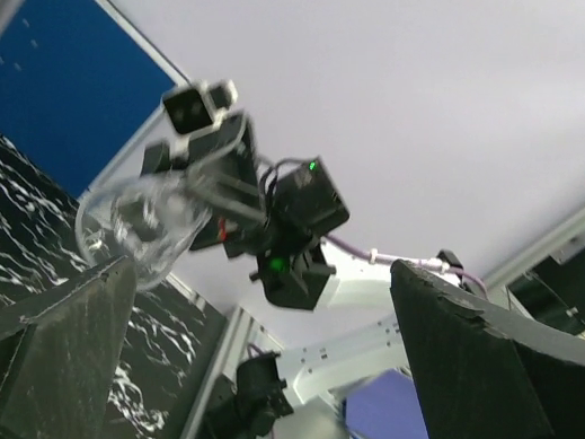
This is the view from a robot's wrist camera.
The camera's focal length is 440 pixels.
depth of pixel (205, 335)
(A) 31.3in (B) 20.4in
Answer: A
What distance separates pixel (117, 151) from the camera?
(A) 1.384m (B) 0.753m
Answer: B
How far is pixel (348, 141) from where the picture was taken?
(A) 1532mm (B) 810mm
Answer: B
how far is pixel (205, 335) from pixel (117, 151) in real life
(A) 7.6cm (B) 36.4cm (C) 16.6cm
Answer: B
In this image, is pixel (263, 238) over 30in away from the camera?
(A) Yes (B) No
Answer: B
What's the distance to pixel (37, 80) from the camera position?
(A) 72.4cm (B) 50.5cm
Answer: A
